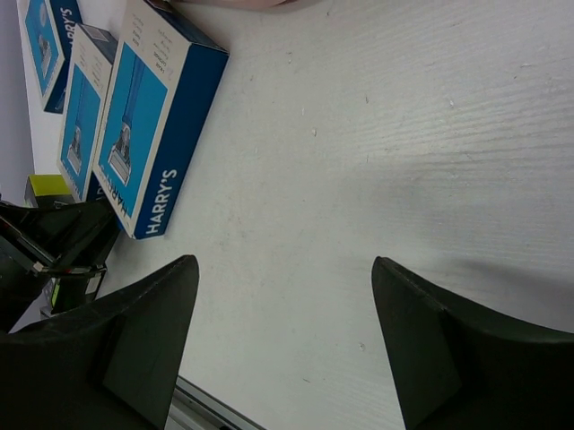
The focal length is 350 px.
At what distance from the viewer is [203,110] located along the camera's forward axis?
0.933 ft

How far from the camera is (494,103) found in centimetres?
15.0

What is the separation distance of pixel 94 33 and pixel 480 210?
1.370ft

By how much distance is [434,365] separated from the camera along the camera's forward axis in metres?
0.09

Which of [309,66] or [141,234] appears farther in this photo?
[141,234]

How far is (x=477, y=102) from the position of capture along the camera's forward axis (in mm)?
155

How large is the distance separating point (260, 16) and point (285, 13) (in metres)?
0.02

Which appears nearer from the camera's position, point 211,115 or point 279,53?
point 279,53

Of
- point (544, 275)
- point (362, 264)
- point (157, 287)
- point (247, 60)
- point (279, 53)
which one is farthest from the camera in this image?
point (247, 60)

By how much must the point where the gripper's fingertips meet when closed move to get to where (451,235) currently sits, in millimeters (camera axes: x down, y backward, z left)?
(-9, -18, -82)

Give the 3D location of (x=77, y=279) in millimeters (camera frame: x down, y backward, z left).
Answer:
(85, -453, 269)

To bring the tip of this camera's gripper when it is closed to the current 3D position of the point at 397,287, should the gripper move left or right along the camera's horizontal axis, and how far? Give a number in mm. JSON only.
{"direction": "right", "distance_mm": 39}

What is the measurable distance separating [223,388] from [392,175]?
240 millimetres

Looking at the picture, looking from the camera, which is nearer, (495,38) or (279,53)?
(495,38)

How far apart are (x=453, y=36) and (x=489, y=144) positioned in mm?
52

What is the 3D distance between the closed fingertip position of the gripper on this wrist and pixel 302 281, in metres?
0.09

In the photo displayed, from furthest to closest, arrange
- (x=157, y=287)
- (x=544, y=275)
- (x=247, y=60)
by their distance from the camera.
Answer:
(x=247, y=60) → (x=544, y=275) → (x=157, y=287)

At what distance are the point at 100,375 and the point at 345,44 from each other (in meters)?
0.19

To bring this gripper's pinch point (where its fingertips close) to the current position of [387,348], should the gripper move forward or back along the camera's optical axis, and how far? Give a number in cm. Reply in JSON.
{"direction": "back", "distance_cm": 2.3}

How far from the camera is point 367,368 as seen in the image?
20.6cm

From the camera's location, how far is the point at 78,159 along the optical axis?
16.47 inches

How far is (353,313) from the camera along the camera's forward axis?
8.24 inches

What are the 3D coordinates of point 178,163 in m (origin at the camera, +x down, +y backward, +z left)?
(-0.044, -0.305, 0.092)

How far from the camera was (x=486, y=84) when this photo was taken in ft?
0.50

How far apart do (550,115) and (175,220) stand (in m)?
0.29

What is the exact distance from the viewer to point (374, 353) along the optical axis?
202mm

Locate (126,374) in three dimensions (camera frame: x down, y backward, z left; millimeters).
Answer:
(39, -84, 38)
